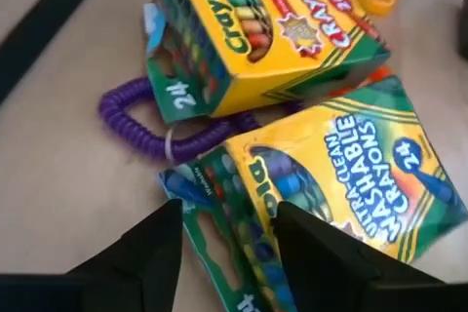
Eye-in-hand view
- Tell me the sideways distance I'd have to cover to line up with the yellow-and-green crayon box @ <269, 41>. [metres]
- Seen from the wrist camera, the yellow-and-green crayon box @ <269, 41> is offset from the fingertips by 0.020 metres to the right.
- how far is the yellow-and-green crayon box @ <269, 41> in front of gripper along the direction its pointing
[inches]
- Along the tool axis, the yellow-and-green crayon box @ <269, 41> sits beyond the tool tip by 1.7 inches.
